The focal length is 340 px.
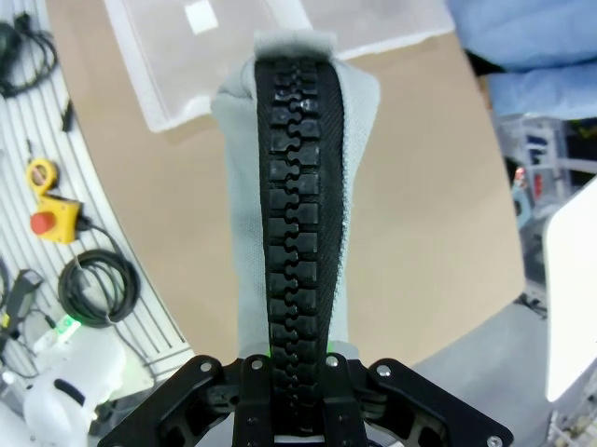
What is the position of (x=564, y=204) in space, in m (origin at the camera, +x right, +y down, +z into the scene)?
(0.578, -0.055, 0.575)

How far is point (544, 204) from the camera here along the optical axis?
156.4cm

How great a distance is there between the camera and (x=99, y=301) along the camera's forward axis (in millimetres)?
557

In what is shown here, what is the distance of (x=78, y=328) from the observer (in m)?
0.522

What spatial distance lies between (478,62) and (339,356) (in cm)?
66.8

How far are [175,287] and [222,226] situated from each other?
11.2 centimetres

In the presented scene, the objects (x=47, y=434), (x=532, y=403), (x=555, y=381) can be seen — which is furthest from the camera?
(x=532, y=403)

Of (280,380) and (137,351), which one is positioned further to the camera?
(137,351)

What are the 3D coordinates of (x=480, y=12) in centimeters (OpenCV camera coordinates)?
(30.8, -36.8, 43.0)

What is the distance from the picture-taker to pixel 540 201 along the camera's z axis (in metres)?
1.564

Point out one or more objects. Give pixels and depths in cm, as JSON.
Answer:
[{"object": "black toothed zip", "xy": [298, 214], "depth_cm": 8.6}]

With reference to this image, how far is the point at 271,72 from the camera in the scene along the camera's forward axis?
88 mm

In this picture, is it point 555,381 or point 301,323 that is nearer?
point 301,323

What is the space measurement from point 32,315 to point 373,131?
736 mm

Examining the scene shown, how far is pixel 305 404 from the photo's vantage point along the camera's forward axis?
92 millimetres

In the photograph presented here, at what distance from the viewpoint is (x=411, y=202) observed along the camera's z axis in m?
0.494

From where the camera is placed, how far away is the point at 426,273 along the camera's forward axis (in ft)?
1.711

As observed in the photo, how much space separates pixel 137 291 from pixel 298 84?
1.905 feet
